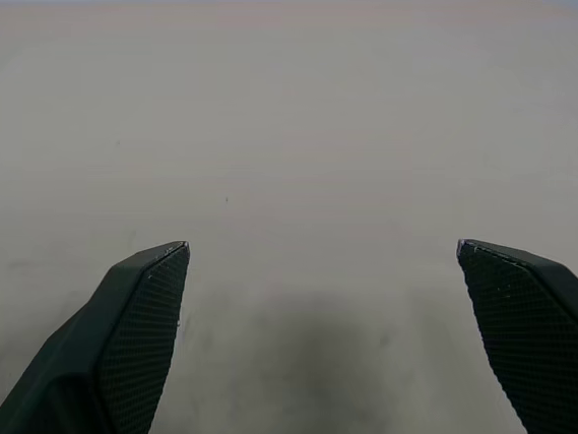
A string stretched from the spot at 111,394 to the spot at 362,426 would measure 3.0 inches.
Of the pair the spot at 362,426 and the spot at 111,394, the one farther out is the spot at 362,426.
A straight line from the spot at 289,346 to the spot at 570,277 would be 3.1 inches long.
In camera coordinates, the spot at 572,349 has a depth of 2.6 inches.
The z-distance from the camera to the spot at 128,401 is 2.6 inches.
